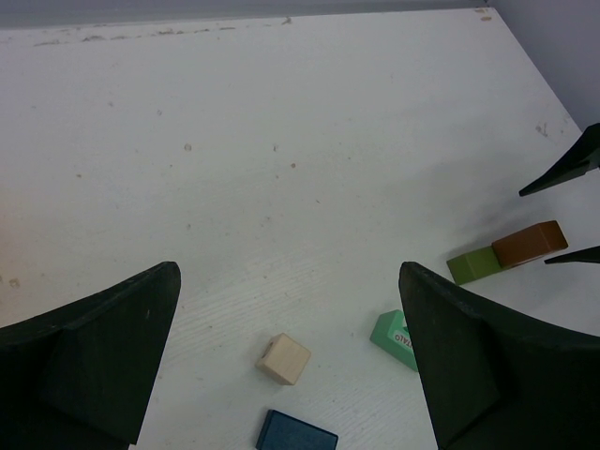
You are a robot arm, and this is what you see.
width across the tan cube near (284, 360)	3 centimeters
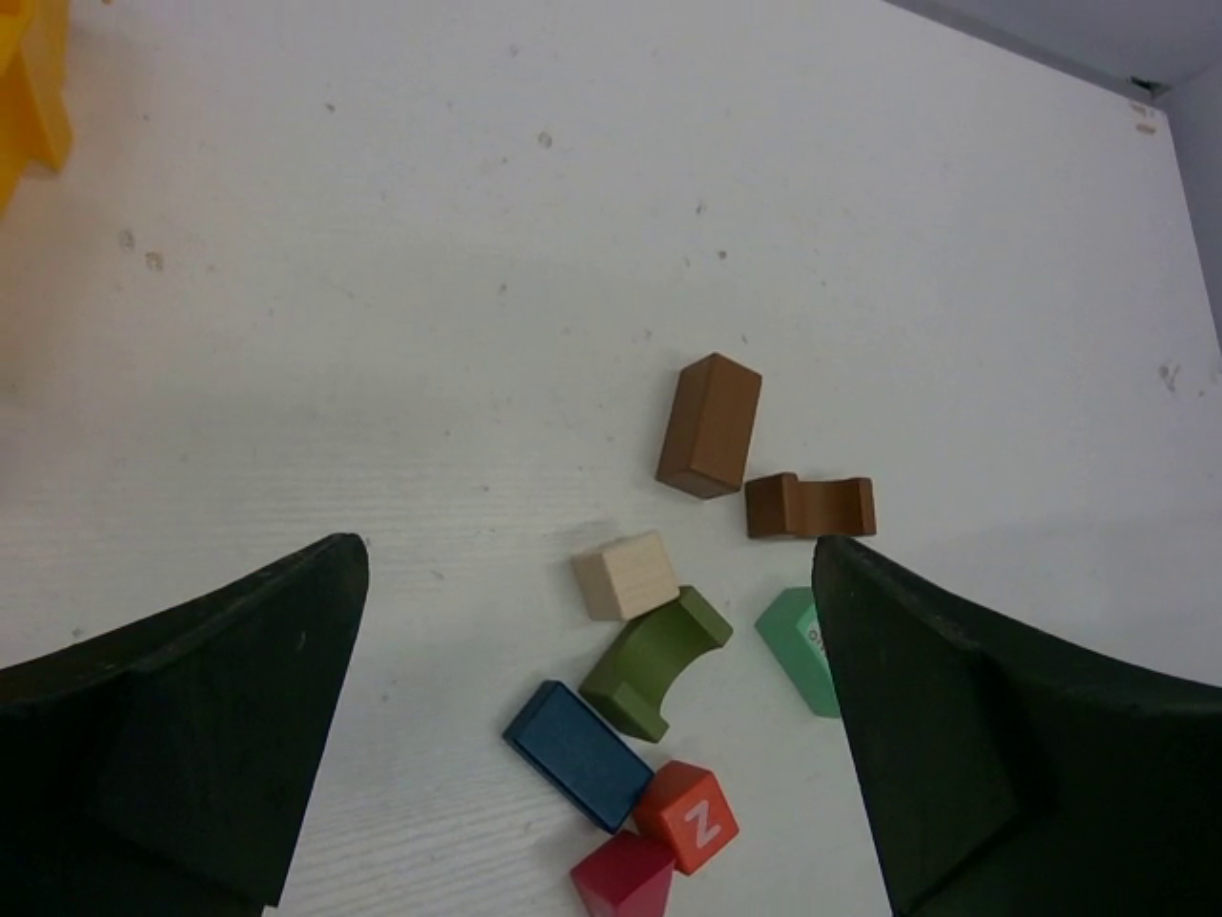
width across the brown arch block near (787, 507)	3 centimeters
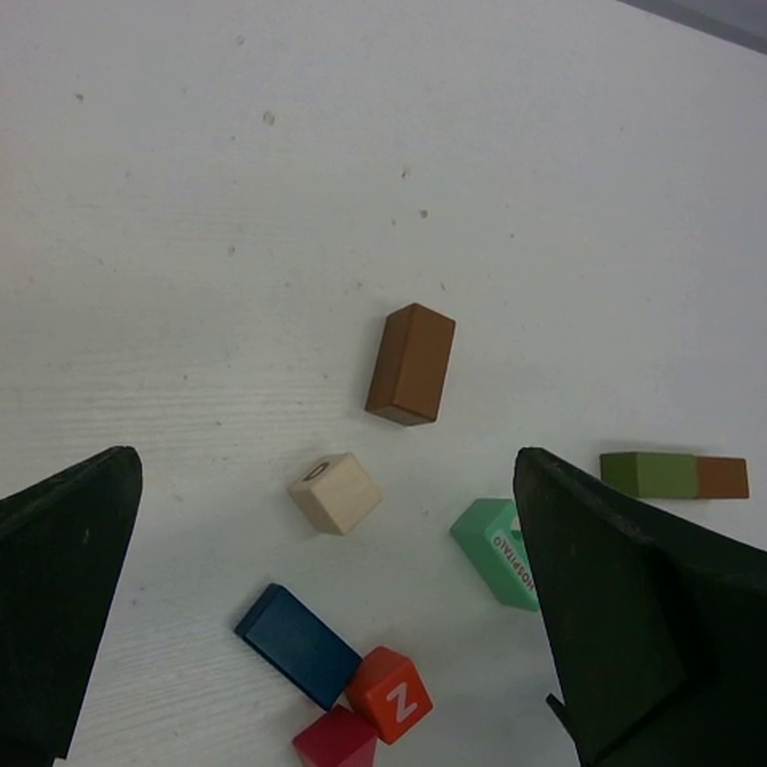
width across the brown block near (406, 384)	4 centimeters
